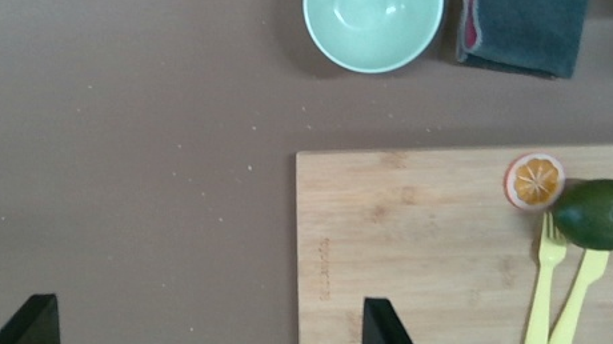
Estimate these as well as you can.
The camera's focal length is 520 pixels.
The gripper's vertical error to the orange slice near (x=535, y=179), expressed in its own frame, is 35 millimetres down.
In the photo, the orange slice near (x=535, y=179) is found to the right of the gripper.
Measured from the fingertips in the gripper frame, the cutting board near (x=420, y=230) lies 185 millimetres right, 89 millimetres down and 343 millimetres forward.
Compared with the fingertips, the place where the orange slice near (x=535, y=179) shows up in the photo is higher.
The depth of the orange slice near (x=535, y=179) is 501 millimetres.
